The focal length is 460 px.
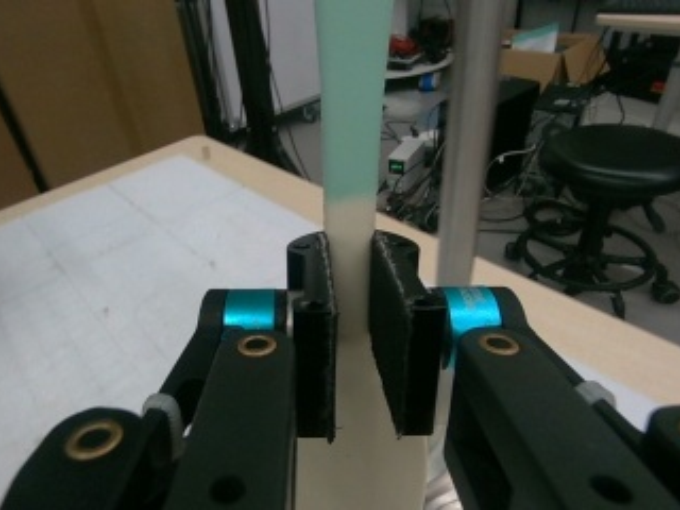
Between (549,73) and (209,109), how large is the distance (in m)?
1.624

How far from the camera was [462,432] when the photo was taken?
72mm

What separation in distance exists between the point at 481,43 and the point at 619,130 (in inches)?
47.17

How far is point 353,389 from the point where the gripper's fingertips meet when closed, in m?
0.032

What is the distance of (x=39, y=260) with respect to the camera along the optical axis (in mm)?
537

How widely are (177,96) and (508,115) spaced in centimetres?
138.1

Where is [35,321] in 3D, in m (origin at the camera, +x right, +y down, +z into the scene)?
(-0.310, 0.068, 0.443)

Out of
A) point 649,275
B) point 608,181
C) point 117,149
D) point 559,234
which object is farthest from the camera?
point 117,149

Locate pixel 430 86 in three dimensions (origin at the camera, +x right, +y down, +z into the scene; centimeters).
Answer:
(53.7, -101.9, 283.2)

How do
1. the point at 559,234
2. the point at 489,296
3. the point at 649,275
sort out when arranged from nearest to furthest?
the point at 489,296, the point at 649,275, the point at 559,234

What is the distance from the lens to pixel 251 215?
1.915 ft

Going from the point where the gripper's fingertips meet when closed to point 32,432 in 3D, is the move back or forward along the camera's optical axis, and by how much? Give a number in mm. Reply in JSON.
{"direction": "forward", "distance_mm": 226}

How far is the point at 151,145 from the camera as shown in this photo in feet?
6.640

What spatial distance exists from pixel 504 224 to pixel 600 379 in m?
1.423

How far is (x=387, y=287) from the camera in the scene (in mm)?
90

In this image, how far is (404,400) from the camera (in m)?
0.079

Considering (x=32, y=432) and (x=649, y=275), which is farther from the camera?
(x=649, y=275)

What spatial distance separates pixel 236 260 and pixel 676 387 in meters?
0.397

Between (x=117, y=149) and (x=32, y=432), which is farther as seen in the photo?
(x=117, y=149)

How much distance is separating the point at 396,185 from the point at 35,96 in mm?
1420

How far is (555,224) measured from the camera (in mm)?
1514

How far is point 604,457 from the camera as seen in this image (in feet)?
0.162

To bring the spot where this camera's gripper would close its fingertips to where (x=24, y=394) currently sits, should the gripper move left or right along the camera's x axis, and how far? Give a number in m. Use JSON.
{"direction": "left", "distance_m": 0.267}

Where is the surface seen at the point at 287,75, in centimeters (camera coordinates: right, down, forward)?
(-28.0, -95.4, 243.5)

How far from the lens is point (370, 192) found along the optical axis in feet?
0.335

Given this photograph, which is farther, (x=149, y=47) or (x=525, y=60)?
(x=525, y=60)

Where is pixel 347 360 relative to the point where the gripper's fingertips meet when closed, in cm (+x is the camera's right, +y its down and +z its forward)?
(0.3, 2.1, 1.0)
